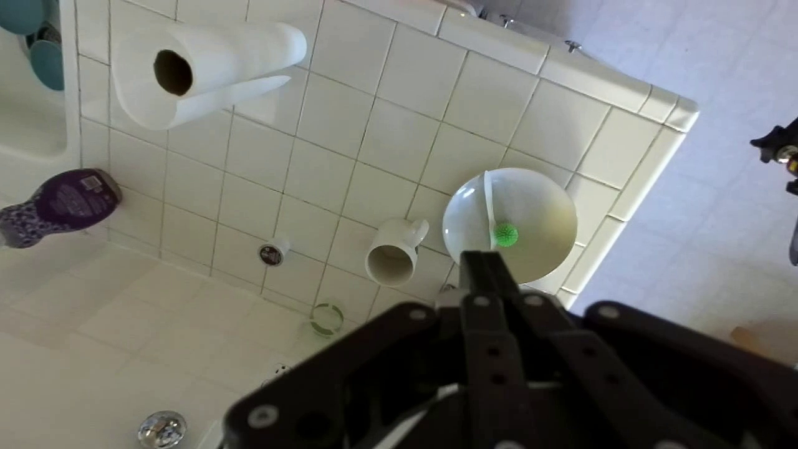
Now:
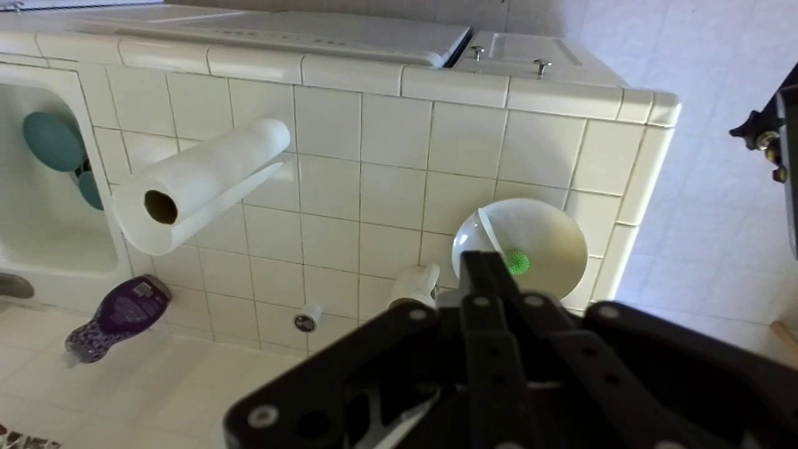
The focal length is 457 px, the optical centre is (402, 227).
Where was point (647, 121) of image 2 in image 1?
[665, 121]
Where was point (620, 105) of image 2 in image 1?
[645, 99]
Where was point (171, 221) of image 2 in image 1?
[181, 92]
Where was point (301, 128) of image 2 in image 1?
[321, 44]
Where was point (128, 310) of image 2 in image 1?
[72, 201]
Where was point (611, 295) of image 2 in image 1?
[583, 285]
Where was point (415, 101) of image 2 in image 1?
[450, 46]
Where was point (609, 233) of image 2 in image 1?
[598, 224]
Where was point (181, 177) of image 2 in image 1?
[202, 46]
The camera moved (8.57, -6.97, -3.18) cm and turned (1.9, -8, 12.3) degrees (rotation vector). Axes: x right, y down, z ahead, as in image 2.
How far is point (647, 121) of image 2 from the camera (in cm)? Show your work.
In image 1: (665, 121)
Lens distortion: small
Without the rotation = (665, 121) rotated by (-1.9, 8, -12.3) degrees = (724, 63)
Shift in x = 724 − 647 = 77 px
Pixels from centre = 724 − 402 = 322 px
Depth = (focal length × move right − pixels from centre × move ahead) / shift = (457 × 8.57 − 322 × (-3.18)) / 77 = (3916.49 − (-1023.96)) / 77 = 4940.45 / 77 = 64.2 cm
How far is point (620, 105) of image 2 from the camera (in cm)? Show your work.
In image 1: (645, 99)
Lens distortion: small
Without the rotation = (645, 99) rotated by (-1.9, 8, -12.3) degrees = (695, 46)
Shift in x = 695 − 620 = 75 px
Pixels from centre = 695 − 402 = 293 px
Depth = (focal length × move right − pixels from centre × move ahead) / shift = (457 × 8.57 − 293 × (-3.18)) / 75 = (3916.49 − (-931.74)) / 75 = 4848.23 / 75 = 64.6 cm
